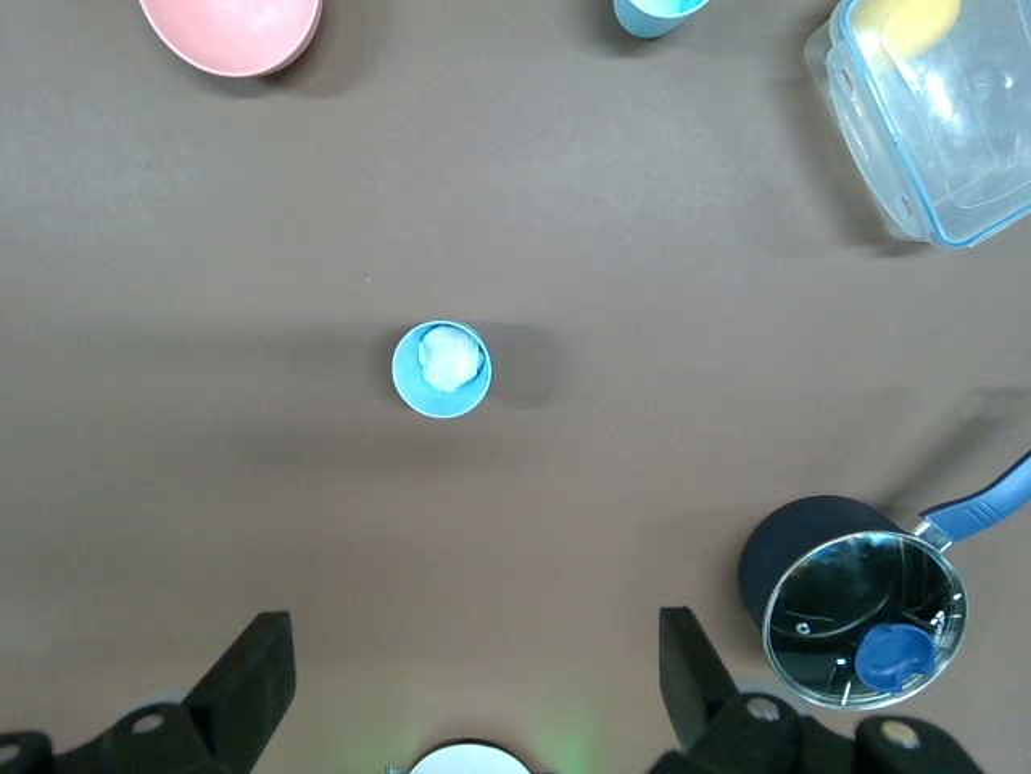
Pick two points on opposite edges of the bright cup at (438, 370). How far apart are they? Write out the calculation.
Physical size ≈ 8.4 cm
Endpoints: (392, 370), (490, 370)
Apparent size = 490 − 392 = 98 px
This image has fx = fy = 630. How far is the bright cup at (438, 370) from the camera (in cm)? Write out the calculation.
Distance = focal length × physical size / apparent size = 630 × 8.4 / 98 = 54.0 cm
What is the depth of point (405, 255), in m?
0.543
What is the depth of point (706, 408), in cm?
57.2
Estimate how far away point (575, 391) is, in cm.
57.0
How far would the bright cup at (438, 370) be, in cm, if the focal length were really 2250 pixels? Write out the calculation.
Distance = focal length × physical size / apparent size = 2250 × 8.4 / 98 = 192.9 cm
